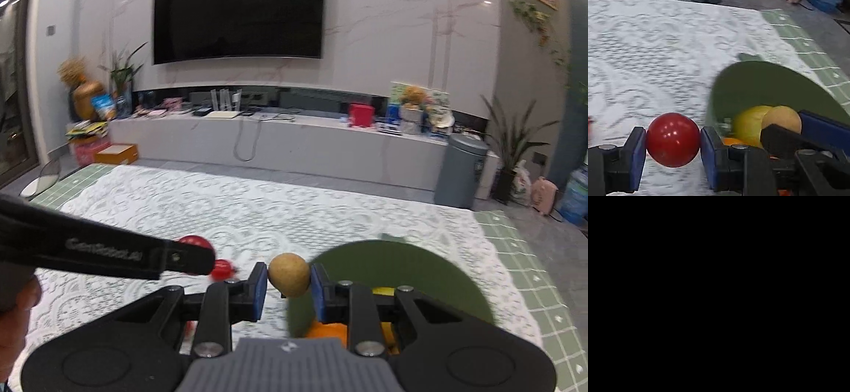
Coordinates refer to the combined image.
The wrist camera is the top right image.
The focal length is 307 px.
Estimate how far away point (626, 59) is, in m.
0.404
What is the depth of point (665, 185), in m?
0.275
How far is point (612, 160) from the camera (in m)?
0.107
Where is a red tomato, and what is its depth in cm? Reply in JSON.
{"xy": [673, 139], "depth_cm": 14.5}
